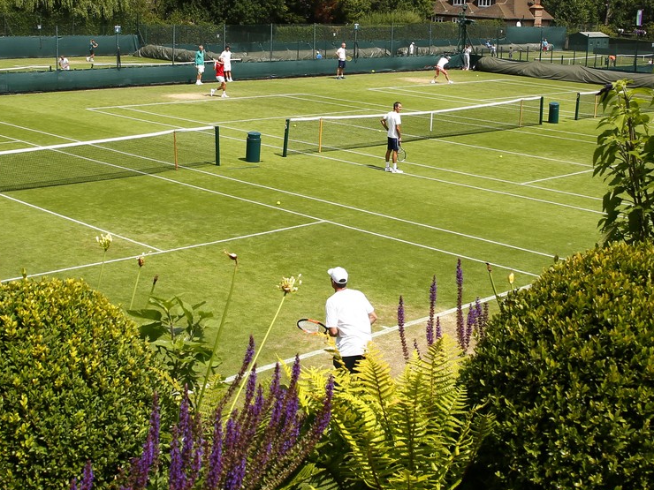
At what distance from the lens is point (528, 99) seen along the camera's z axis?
4327 cm

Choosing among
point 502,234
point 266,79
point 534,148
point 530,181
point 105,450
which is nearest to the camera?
point 105,450

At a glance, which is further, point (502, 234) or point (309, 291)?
point (502, 234)

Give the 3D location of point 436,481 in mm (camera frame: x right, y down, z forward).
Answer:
(572, 1245, 5251)

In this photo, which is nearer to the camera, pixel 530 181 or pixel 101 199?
pixel 101 199

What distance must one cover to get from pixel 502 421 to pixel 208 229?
49.7 feet

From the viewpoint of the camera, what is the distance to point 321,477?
18.4 feet

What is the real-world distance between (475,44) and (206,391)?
69400mm

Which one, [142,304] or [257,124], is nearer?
[142,304]

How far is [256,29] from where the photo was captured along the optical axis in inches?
2564

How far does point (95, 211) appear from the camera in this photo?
21.1m

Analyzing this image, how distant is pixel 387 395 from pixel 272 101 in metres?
38.3

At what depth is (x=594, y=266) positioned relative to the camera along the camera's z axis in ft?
18.5

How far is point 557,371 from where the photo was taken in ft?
16.7

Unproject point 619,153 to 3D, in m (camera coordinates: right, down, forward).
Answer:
(2.21, -0.70, 7.50)

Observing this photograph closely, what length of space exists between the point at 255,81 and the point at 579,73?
18996mm

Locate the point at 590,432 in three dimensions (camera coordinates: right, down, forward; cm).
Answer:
(129, 91, 491)

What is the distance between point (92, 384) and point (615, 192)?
4.34 m

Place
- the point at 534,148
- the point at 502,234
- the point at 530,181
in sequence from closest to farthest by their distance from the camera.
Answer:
the point at 502,234, the point at 530,181, the point at 534,148

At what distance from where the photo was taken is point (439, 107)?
43.3 metres

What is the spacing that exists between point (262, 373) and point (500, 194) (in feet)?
44.0

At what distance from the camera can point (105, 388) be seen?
5053 millimetres

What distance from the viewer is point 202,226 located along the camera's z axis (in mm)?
20144
